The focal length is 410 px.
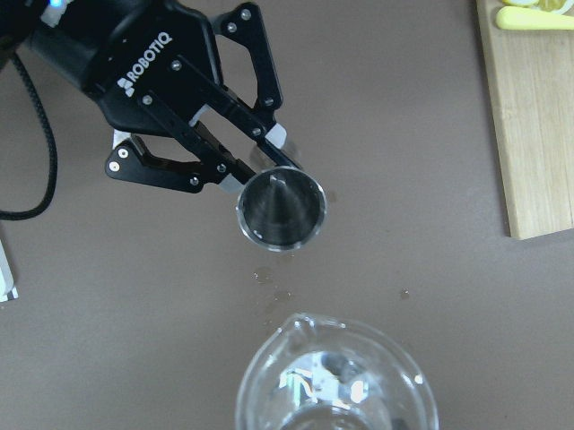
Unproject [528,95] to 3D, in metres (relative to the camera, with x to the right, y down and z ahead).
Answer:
(0.259, -0.127, 0.445)

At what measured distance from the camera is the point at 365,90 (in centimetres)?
45.6

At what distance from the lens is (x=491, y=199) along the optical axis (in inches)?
18.86

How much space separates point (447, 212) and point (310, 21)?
262 mm

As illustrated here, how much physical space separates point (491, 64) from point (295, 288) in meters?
0.327

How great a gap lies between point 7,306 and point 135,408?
0.190m

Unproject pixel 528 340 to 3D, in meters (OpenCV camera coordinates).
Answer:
(0.295, 0.156, 0.507)

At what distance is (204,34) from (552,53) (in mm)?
401

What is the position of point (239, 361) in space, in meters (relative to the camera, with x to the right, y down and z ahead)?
(-0.059, 0.177, 0.496)

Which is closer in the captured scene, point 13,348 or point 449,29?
point 449,29

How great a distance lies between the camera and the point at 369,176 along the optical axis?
1.542 feet

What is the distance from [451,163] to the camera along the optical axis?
471mm

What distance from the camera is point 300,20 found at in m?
0.442

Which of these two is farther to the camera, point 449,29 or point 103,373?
point 103,373

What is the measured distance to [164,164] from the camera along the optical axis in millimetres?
250

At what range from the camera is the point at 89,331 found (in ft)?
1.584

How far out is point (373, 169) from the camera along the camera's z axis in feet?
1.538

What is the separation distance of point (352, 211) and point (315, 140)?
0.092 metres

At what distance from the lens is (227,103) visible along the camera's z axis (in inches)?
8.98

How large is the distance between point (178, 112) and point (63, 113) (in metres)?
0.289
